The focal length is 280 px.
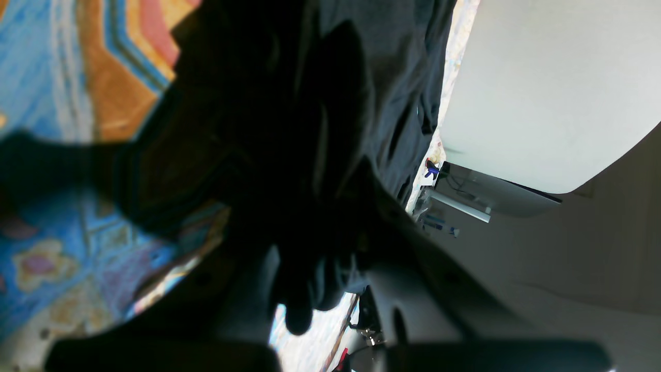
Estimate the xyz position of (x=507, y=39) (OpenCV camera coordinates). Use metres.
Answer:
(0.357, -0.311, 0.577)

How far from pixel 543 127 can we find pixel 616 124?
5.45 inches

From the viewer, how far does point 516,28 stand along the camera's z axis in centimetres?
55.1

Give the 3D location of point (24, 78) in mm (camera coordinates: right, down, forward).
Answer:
(-48, -17, 42)

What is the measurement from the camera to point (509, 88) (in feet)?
2.204

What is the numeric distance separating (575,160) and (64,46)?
99.9cm

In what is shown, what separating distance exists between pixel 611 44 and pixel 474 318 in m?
0.711

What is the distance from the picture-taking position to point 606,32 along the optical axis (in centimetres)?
49.0

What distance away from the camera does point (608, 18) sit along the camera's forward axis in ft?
1.542

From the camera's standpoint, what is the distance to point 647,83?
0.519m

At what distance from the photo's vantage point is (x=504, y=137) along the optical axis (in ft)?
2.664

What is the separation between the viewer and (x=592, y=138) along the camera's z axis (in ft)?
2.214

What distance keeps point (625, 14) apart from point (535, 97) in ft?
0.723

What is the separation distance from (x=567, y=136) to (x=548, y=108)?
0.108m

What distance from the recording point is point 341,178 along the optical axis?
0.348 feet

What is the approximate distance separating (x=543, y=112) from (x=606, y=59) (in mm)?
170

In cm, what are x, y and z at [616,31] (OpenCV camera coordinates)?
(49.2, -27.6, 47.9)

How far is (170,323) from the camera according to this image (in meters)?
0.053
